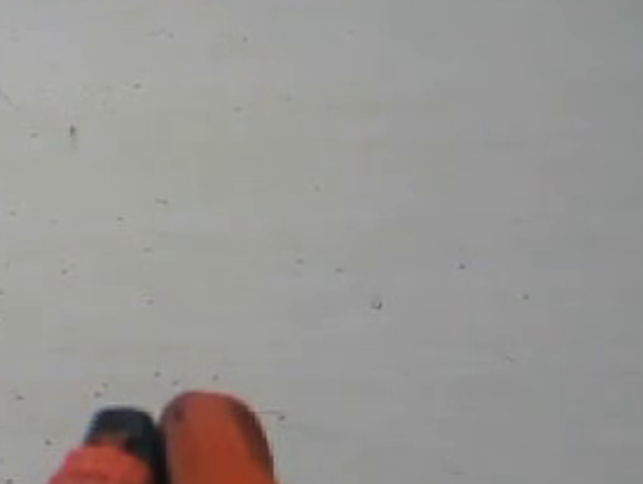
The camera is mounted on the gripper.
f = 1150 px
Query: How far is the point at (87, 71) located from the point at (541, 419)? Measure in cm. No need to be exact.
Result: 30
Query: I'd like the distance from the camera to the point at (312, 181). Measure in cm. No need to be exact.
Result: 49
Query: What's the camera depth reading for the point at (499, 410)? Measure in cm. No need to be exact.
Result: 38
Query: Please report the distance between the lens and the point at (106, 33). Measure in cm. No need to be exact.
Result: 61
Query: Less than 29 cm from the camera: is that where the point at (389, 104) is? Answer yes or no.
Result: No
